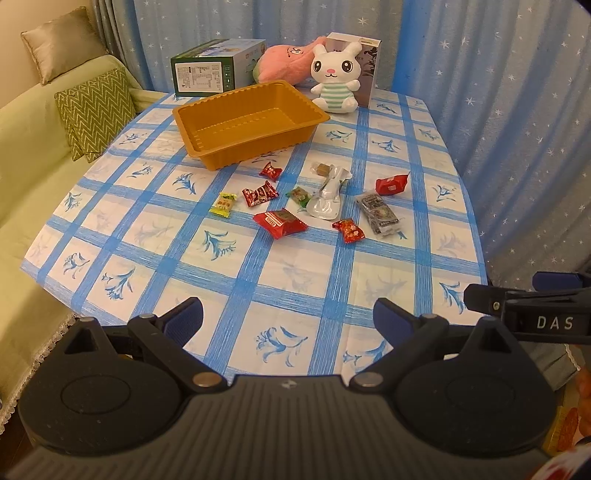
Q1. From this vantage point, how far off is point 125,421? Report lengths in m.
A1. 0.040

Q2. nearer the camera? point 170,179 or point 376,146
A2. point 170,179

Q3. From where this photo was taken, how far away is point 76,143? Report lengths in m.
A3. 1.025

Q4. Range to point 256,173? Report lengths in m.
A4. 0.489

